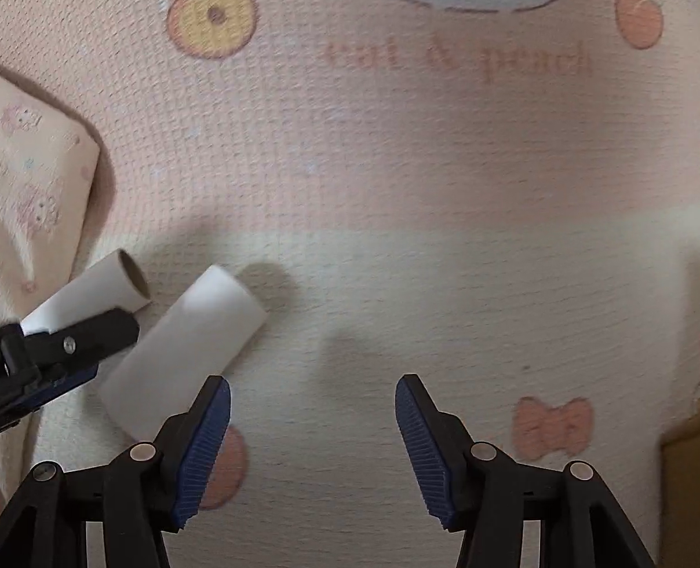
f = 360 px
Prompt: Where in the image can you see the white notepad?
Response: no white notepad in this image

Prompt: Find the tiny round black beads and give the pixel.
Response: not in view

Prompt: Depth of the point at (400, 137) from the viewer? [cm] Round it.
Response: around 25 centimeters

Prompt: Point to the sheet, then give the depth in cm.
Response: (424, 186), 25 centimeters

